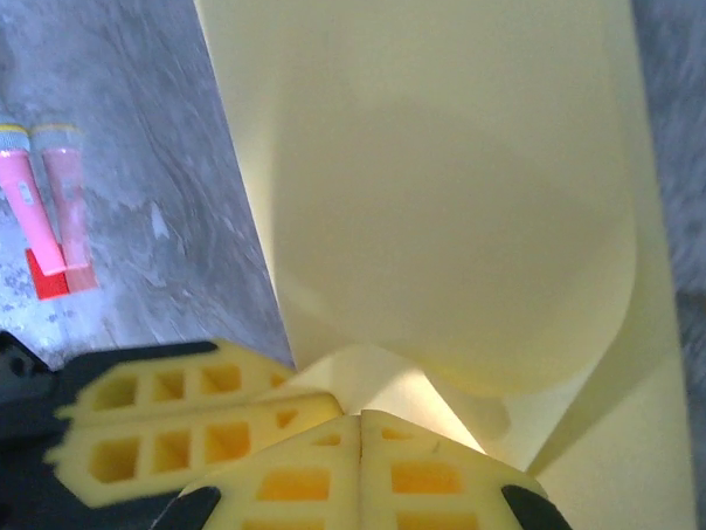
Input: between the spot at pixel <101, 335> and the spot at pixel <572, 84> which is further from camera
[1] the spot at pixel <101, 335>
[2] the spot at pixel <572, 84>
Output: 1
Input: The spot at pixel <150, 151> to the spot at pixel <572, 84>, how far?
[1] 185 mm
[2] 499 mm
[3] 304 mm
Output: 1
Input: Which is the closer of the two, the spot at pixel <380, 379> or the spot at pixel <532, 137>?
[1] the spot at pixel <532, 137>
[2] the spot at pixel <380, 379>
Output: 1
Input: Which one is more distant from the lens: the spot at pixel <351, 11> or the spot at pixel <150, 151>?
[1] the spot at pixel <351, 11>
[2] the spot at pixel <150, 151>
Output: 2
Input: Looking at this photo, what's the depth of the spot at pixel <268, 397>?
[1] 171 mm
[2] 113 mm
[3] 391 mm
[4] 258 mm
Output: 2
Input: Taking depth into account, what's the distance between the spot at pixel <380, 379> and the spot at pixel <268, 397>?
[1] 14 mm
[2] 60 mm
[3] 29 mm
[4] 7 mm
Output: 3
Input: Next, the distance between the spot at pixel <532, 137> and the spot at pixel <351, 11>.
[1] 22 mm
[2] 48 mm
Output: 2
